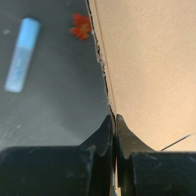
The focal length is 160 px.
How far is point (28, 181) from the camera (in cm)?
3.0
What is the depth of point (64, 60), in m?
0.292
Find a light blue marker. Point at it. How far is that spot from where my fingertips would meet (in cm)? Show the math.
Where the fingertips would meet: pixel (114, 118), depth ≈ 14.9 cm
Light blue marker: pixel (21, 61), depth ≈ 26.0 cm
Forward = object depth - fingertip depth = 26.0 - 14.9 = 11.1 cm
Right of the fingertips ≈ -15.3 cm
Down from the fingertips ≈ -8.0 cm
Total distance = √(forward² + right² + down²) = √(11.1² + (-15.3)² + (-8.0)²) = 20.5 cm
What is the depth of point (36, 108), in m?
0.291
